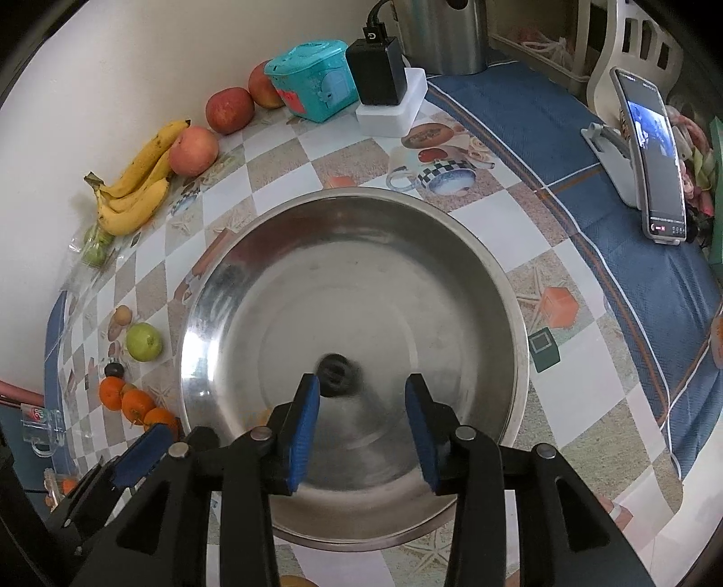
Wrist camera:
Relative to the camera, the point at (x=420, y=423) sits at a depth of 8.5 centimetres.
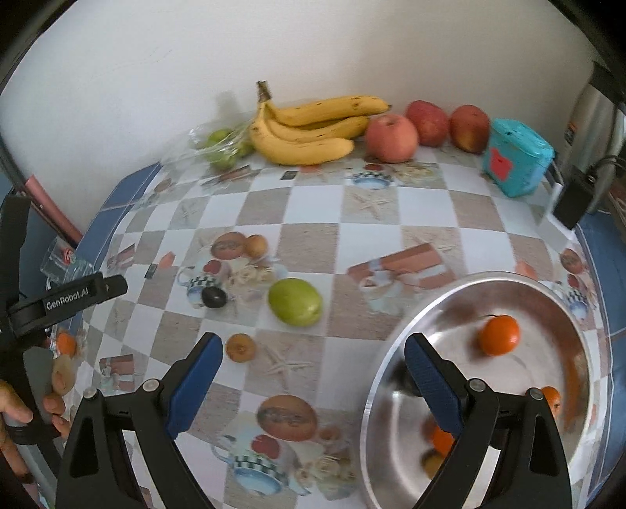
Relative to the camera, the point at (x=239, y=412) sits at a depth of 17.8 centimetres.
